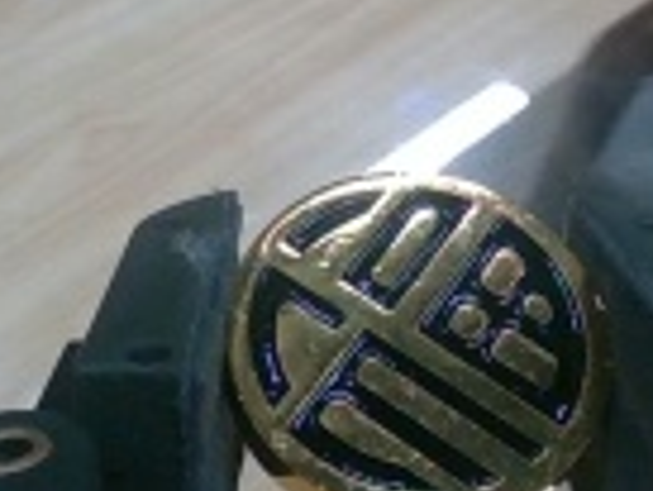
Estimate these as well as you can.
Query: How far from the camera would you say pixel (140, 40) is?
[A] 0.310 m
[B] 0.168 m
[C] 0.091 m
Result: A
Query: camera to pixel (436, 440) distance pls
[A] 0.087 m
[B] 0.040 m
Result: A
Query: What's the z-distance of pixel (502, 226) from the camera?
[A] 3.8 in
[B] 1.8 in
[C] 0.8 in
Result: A
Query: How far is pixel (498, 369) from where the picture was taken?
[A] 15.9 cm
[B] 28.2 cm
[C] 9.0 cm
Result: C
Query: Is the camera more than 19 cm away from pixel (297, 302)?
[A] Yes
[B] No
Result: B
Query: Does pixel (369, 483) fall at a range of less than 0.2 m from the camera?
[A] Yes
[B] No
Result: A
